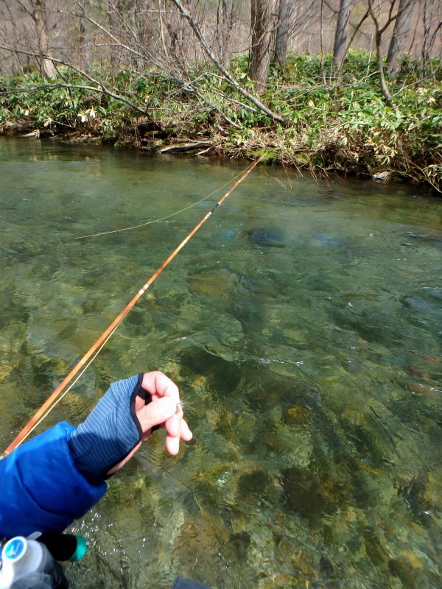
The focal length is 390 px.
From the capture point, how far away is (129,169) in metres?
7.87

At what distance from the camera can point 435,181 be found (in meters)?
6.79

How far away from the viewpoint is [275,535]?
4.96ft

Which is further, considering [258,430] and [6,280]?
[6,280]

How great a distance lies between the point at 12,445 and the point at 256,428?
3.63ft

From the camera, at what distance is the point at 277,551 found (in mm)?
1459

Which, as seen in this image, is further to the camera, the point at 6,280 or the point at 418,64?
the point at 418,64

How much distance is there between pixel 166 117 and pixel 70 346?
9.33 metres

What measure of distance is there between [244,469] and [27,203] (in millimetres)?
4810

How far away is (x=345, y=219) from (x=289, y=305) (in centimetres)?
266

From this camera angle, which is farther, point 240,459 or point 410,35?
point 410,35

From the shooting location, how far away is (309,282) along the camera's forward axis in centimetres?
350

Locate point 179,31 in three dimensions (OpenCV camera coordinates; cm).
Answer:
(-99, -625, 936)

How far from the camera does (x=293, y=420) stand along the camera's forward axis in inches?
80.4

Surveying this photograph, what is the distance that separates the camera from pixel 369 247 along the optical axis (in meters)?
4.33

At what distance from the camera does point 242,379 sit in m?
2.32

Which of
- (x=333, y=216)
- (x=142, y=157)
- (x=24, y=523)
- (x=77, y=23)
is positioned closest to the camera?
(x=24, y=523)

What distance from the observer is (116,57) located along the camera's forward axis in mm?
10500

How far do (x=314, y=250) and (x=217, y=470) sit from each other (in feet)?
9.56

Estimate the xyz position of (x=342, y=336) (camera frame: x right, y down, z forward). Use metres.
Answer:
(0.84, 0.29, 2.75)

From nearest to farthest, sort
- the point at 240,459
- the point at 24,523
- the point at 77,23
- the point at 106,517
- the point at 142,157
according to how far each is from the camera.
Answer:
1. the point at 24,523
2. the point at 106,517
3. the point at 240,459
4. the point at 142,157
5. the point at 77,23

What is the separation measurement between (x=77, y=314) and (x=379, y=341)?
2.15m

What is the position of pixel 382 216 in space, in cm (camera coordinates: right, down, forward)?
(224, -109, 548)
